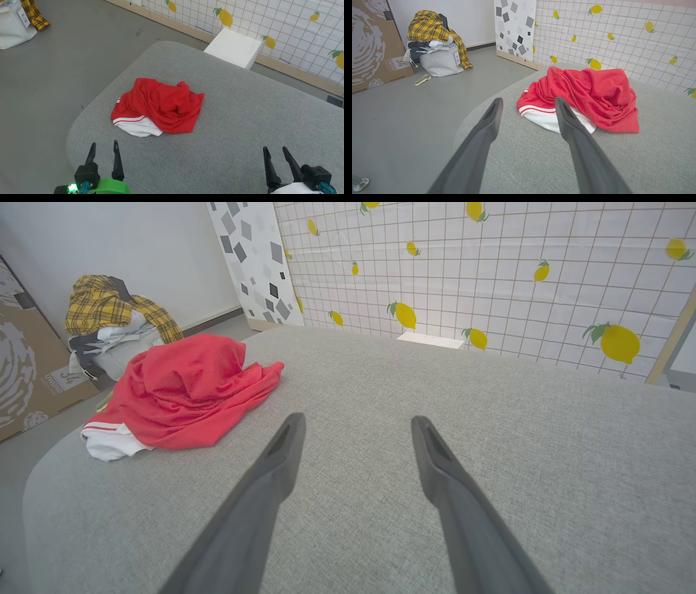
The estimated distance from the garment at column 185, row 393 to the point at column 89, row 347 is 51.7 in.
The estimated distance from the point at column 140, row 569 to the point at column 69, row 364 is 64.4 in.
The estimated distance from the point at column 418, row 301 to the point at column 440, row 453 is 35.8 in.
The estimated distance from the point at column 277, row 261 to the point at column 149, row 451 is 45.4 in.
The depth gap between the point at column 140, row 569 and the farther garment at column 185, row 393 is 4.2 in.
The camera's distance to the point at column 418, row 301 comes out to 35.7 in.
The range from the camera to the point at column 69, row 364 is 49.4 in.
